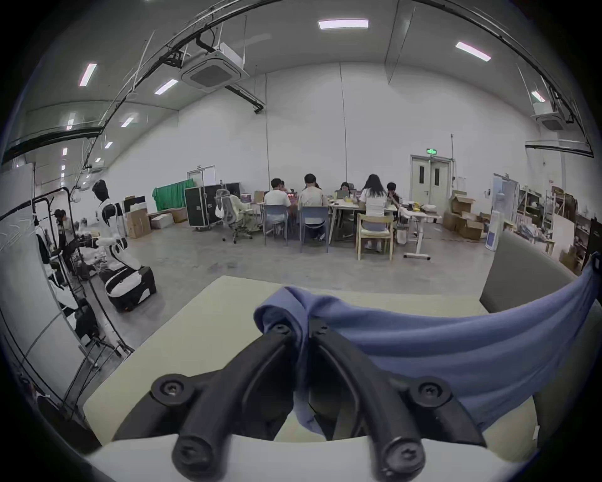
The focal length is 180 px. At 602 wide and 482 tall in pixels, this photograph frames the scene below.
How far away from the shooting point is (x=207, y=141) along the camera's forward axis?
573.6cm

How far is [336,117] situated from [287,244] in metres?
4.261

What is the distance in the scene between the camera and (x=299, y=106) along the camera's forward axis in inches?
183.37

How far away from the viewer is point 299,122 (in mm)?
4856

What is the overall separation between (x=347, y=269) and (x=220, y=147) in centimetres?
635.7

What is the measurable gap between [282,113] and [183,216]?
544.1 centimetres

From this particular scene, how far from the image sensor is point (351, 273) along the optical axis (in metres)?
2.303

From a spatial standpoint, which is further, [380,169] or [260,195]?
[380,169]

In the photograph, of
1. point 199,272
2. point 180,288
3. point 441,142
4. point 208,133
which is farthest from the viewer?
point 208,133

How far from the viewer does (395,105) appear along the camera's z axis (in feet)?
12.895

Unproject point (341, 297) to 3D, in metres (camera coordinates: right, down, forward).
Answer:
(0.253, 0.348, 1.058)

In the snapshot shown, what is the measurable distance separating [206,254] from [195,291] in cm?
126.1

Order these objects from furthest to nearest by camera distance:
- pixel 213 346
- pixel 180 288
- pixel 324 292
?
pixel 180 288 > pixel 324 292 > pixel 213 346

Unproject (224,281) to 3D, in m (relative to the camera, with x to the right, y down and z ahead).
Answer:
(-0.587, 0.307, 1.274)

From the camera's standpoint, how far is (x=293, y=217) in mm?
3551

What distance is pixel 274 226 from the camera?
3.640 m

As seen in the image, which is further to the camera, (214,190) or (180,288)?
(214,190)

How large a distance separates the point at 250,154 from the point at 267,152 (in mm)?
654

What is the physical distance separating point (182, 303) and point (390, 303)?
2046 mm

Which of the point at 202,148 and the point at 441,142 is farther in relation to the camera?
the point at 202,148

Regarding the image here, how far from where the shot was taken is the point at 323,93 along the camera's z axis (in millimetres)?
4338

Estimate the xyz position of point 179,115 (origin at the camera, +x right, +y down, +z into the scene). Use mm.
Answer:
(-5559, -5775, 5514)

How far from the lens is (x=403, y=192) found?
4.817m
